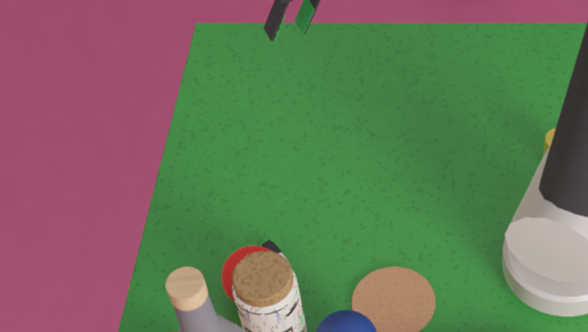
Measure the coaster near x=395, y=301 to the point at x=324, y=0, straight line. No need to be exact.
Estimated: 1.6 metres.

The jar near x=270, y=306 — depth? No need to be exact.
Somewhere near 1.0 metres.

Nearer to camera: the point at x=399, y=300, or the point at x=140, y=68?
The point at x=399, y=300 sits closer.

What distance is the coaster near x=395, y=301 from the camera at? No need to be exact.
The camera is 1.2 metres from the coaster near x=395, y=301.

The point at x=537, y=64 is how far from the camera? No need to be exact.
1.4 metres.

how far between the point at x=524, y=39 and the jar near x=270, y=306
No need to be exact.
0.6 metres or so.

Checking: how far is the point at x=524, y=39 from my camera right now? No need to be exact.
Maybe 1.4 metres.

